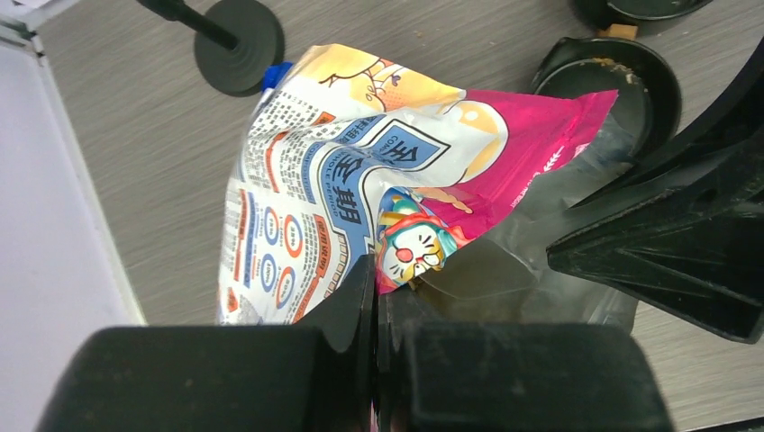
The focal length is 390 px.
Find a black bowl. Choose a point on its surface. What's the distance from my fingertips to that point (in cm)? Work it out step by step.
Where the fingertips would meet: at (373, 265), depth ≈ 14.9 cm
Black bowl: at (600, 63), depth ≈ 35.5 cm
Ahead = object depth - fingertip depth = 35.5 - 14.9 = 20.6 cm
Right of the fingertips ≈ 20.4 cm
Down from the fingertips ≈ -16.0 cm
Straight-line distance = √(ahead² + right² + down²) = √(20.6² + 20.4² + (-16.0)²) = 33.1 cm
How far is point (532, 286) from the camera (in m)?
0.211
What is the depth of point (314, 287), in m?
0.159
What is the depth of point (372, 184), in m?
0.140
